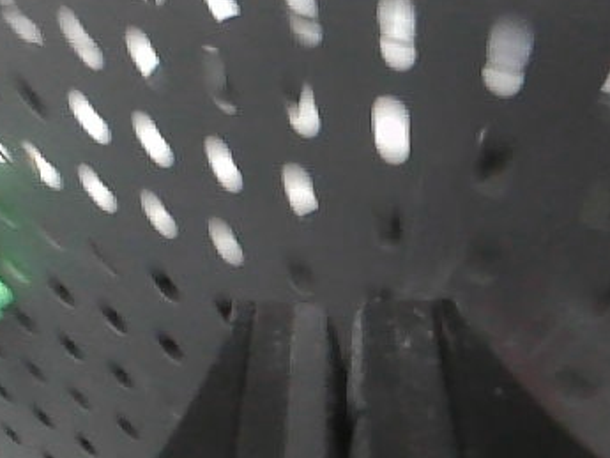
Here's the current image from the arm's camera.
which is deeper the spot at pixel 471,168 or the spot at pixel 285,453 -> the spot at pixel 471,168
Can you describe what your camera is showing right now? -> A dark grey surface full of rows of holes fills most of the view, and bright white shows through many of the holes. Two dark gripper fingers sit close together at the bottom, and there is a blurry patch of green at the left edge. The image is slightly blurred.
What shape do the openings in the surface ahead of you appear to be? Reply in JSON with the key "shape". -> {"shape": "elongated oval"}
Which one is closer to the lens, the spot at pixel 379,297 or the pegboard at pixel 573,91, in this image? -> the pegboard at pixel 573,91
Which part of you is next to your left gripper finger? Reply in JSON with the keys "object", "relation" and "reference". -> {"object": "right gripper finger", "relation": "next to", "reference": "left gripper finger"}
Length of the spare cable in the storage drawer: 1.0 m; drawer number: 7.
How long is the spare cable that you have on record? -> The spare cable is 1.0 m long.
